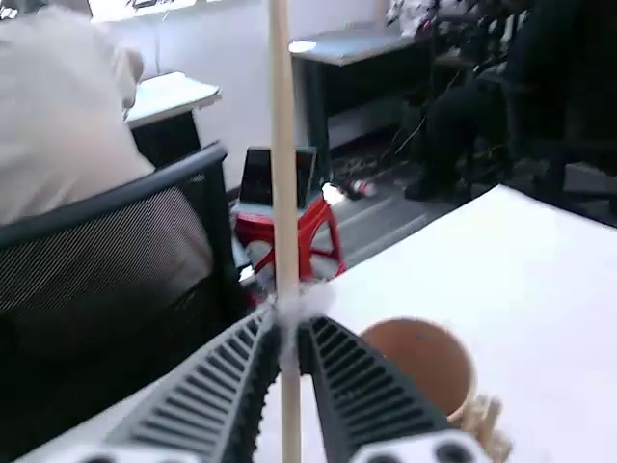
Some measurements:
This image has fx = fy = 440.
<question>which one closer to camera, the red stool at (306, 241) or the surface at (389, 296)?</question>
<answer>surface at (389, 296)</answer>
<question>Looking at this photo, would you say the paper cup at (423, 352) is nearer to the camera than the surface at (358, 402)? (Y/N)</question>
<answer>N.</answer>
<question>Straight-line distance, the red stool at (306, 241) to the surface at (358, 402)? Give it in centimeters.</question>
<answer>113.8</answer>
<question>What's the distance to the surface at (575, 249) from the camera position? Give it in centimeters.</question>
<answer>59.2</answer>
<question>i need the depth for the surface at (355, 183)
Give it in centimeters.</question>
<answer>218.3</answer>
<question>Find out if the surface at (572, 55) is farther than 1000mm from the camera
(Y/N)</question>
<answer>Y.</answer>
